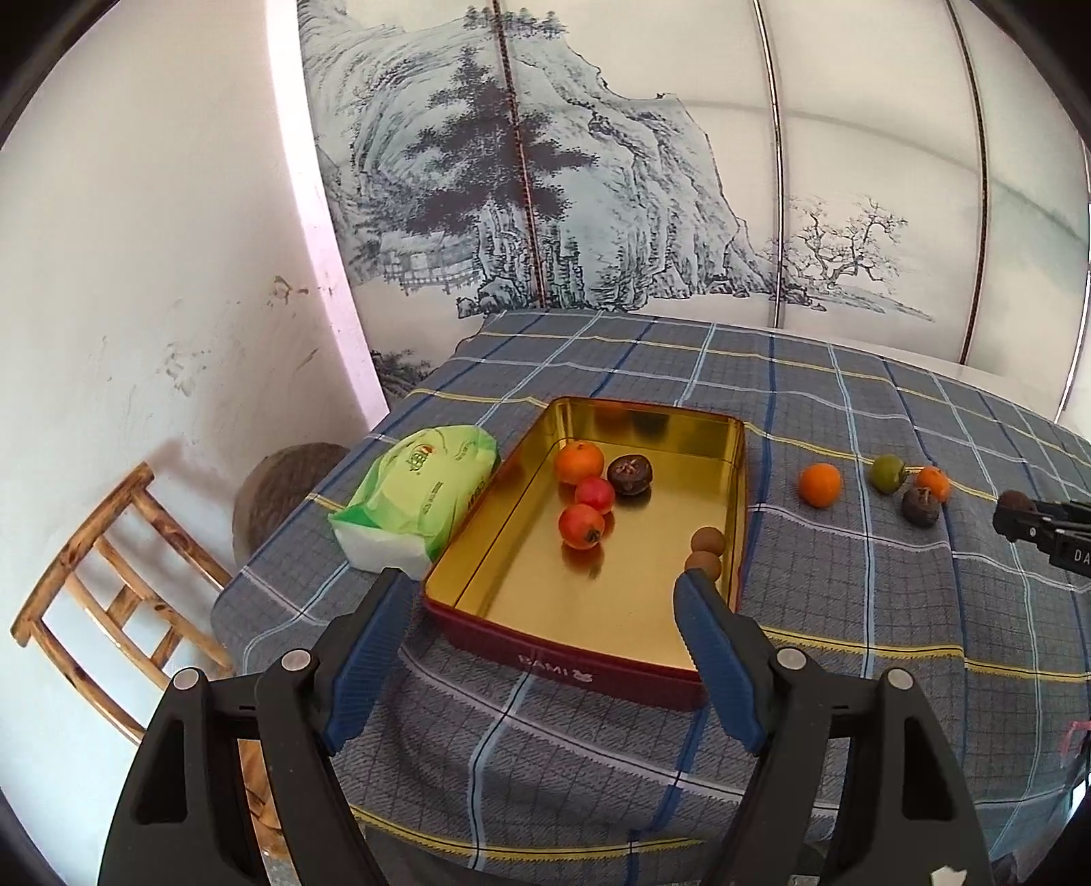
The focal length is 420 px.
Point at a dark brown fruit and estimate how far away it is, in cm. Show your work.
Position in the image: (631, 471)
Edge pixels: (606, 475), (652, 475)
Apparent size = 652 - 606 = 46 px
Physical size: about 3.8 cm
Depth = focal length * physical size / apparent size = 420 * 3.8 / 46 = 34.7 cm
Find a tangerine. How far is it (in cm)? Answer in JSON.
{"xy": [819, 481], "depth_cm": 28.7}
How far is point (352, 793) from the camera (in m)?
0.155
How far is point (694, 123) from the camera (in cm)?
53.8
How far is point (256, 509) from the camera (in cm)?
72.4
